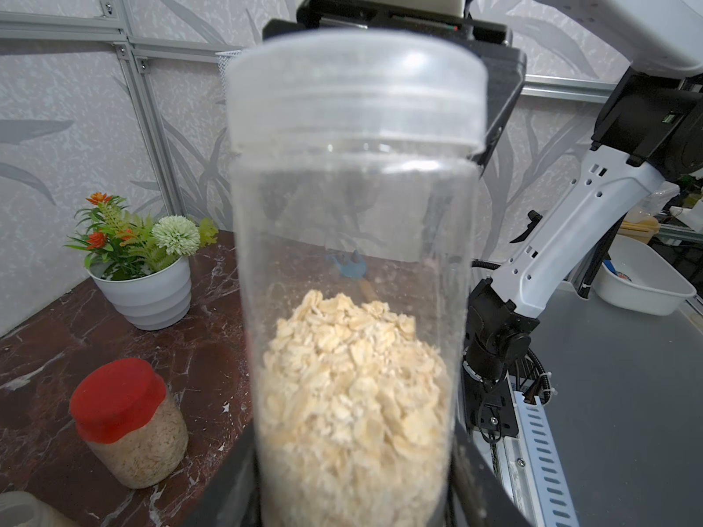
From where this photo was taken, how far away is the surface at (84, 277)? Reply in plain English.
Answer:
0.620 m, roughly.
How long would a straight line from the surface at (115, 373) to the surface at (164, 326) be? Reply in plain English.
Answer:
I get 0.231 m.
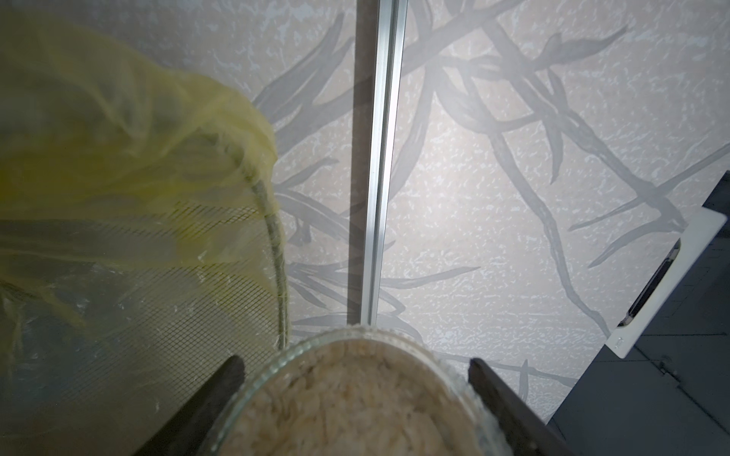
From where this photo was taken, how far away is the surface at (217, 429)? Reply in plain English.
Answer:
0.070 m, roughly.
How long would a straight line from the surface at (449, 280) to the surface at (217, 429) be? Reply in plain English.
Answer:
I get 0.465 m.
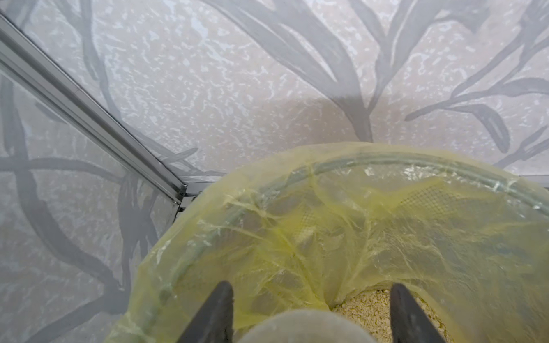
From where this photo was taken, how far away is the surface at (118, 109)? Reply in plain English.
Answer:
0.449 m, roughly.
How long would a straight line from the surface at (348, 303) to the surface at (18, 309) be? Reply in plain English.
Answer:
I get 0.402 m.
